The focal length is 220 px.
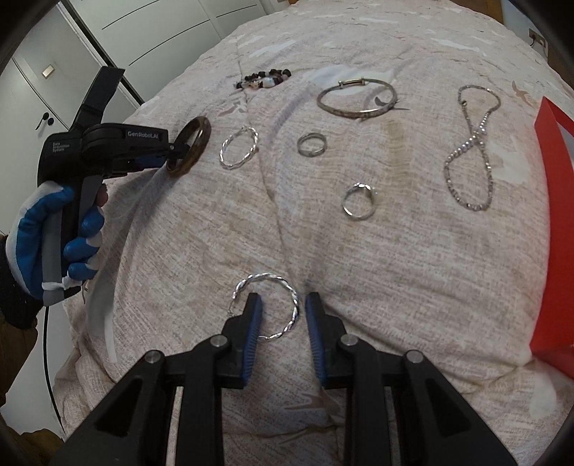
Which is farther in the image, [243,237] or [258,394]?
[243,237]

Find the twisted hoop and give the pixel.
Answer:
(267,308)

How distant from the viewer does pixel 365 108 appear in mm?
140

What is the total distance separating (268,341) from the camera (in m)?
0.099

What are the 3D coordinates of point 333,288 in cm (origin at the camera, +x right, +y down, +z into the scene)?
(2.2, 2.1, 9.7)

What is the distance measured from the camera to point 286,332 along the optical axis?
9.8 cm

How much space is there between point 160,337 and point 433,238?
0.173m

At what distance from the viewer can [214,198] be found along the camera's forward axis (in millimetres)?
153

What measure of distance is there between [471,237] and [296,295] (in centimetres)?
9.3

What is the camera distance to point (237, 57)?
34.9 cm

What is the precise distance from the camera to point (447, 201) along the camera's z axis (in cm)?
9.0

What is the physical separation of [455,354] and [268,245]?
109mm

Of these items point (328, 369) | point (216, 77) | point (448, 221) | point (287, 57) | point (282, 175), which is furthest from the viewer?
point (216, 77)

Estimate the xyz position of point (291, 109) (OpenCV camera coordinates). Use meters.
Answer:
(0.006, -0.113, 0.164)

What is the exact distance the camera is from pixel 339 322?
0.087 metres

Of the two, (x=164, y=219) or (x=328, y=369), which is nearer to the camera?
(x=328, y=369)

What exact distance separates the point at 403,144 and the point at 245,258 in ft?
0.393

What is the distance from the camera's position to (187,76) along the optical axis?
42.9 cm
